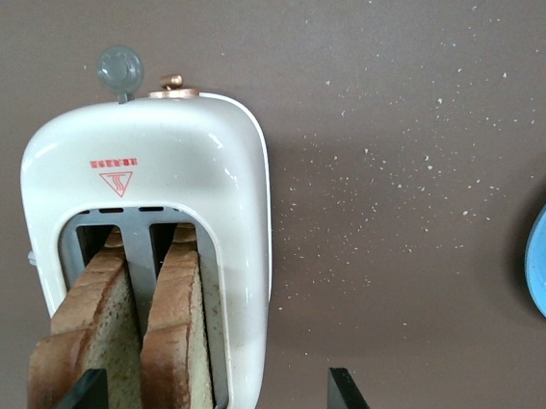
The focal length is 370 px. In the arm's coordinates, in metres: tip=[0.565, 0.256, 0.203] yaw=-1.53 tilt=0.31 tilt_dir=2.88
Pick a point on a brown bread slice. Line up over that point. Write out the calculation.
Brown bread slice: at (95, 336)
Spot straight below the gripper: (232, 312)
Error right in the image: about -0.059 m
Error up in the image: about 0.012 m (measured in the arm's xy plane; from this camera angle, the point appears below the landing spot)
Image right, in the arm's axes = (cos(yaw), sin(yaw)) = (cos(-1.53), sin(-1.53)) = (0.041, -0.999)
Image up, in the arm's axes = (-sin(yaw), cos(yaw)) = (0.999, 0.041)
Move = error right * image right + error up * image up = -0.059 * (0.041, -0.999) + 0.012 * (0.999, 0.041) = (0.010, 0.059) m
New position = tip + move = (0.565, 0.256) + (0.010, 0.059) = (0.575, 0.315) m
Distance to move = sqrt(0.010^2 + 0.059^2) = 0.060 m
Lined up before the move (within 0.02 m)? 0.060 >= 0.02, so no
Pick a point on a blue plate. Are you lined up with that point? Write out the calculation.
Blue plate: at (532, 268)
Spot straight below the gripper: (232, 312)
Error right in the image: about 0.253 m
Error up in the image: about -0.040 m (measured in the arm's xy plane; from this camera angle, the point appears above the landing spot)
Image right, in the arm's axes = (cos(yaw), sin(yaw)) = (cos(-1.53), sin(-1.53)) = (0.041, -0.999)
Image up, in the arm's axes = (-sin(yaw), cos(yaw)) = (0.999, 0.041)
Move = error right * image right + error up * image up = 0.253 * (0.041, -0.999) + (-0.040) * (0.999, 0.041) = (-0.030, -0.254) m
New position = tip + move = (0.565, 0.256) + (-0.030, -0.254) = (0.535, 0.002) m
Distance to move = sqrt((-0.030)^2 + (-0.254)^2) = 0.256 m
Lined up (within 0.02 m)? 0.256 >= 0.02, so no
